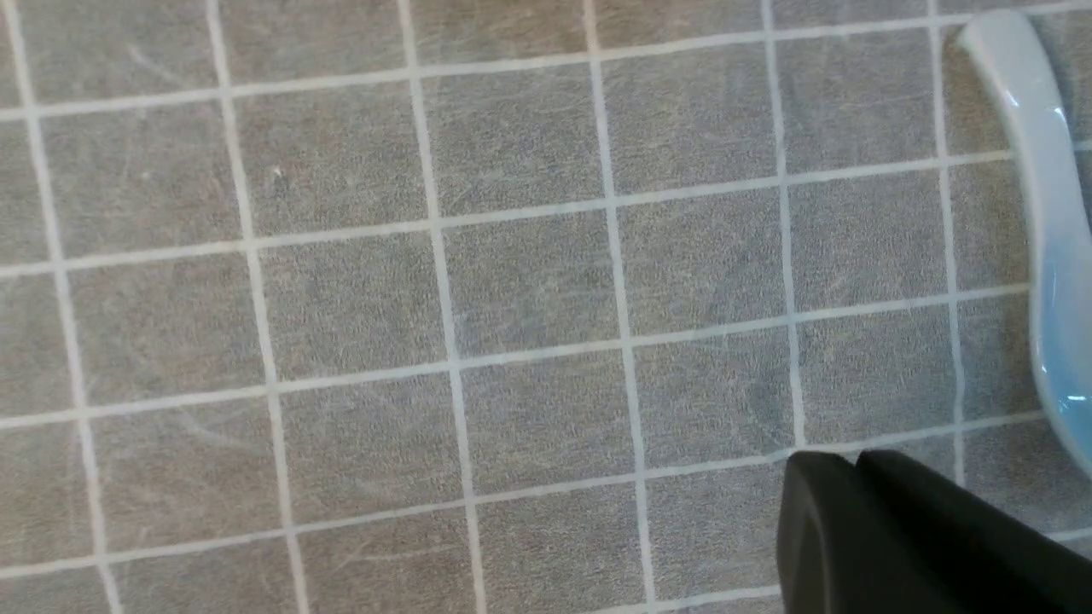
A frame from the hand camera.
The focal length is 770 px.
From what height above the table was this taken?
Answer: 8.3 in
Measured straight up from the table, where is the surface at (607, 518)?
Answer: 0.0 in
